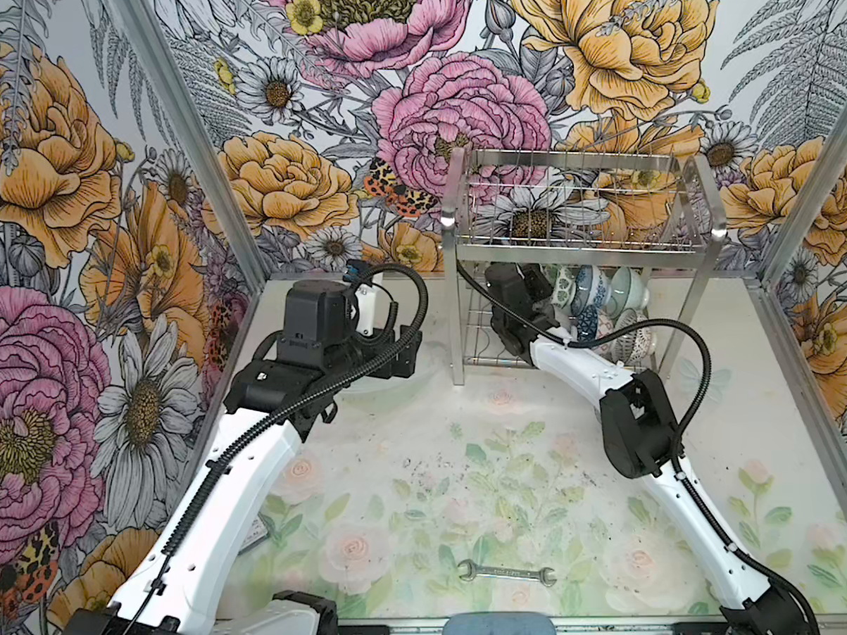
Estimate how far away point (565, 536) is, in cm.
86.2
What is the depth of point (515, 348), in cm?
86.6
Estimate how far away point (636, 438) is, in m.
0.71
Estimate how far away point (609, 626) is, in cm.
79.1
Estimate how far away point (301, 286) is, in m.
0.57
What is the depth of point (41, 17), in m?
0.66
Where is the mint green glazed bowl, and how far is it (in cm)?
(627, 289), 105.1 cm
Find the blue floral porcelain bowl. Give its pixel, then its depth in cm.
(600, 282), 105.3 cm
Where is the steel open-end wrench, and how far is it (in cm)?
(474, 569), 82.3 cm
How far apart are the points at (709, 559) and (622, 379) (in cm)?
25.3
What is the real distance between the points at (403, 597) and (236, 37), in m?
0.92
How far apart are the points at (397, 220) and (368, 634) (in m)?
0.77
